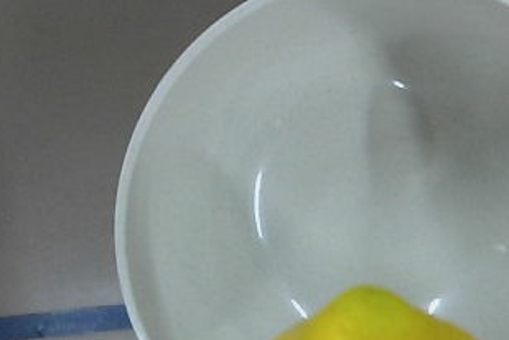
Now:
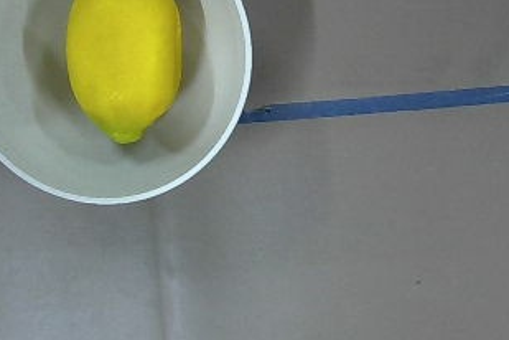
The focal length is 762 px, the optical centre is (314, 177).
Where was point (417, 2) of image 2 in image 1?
out of view
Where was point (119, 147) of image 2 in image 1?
out of view
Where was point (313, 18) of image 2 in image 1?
out of view
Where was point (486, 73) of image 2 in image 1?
out of view
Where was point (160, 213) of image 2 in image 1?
out of view
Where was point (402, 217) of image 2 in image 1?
out of view
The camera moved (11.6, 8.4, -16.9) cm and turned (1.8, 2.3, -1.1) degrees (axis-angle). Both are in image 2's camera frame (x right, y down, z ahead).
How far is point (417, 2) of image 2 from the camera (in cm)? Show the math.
Match in image 1: out of view, so can't triangulate
Estimated depth: about 44.8 cm
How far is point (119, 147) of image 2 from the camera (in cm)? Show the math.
Match in image 1: out of view, so can't triangulate
Estimated depth: about 44.4 cm
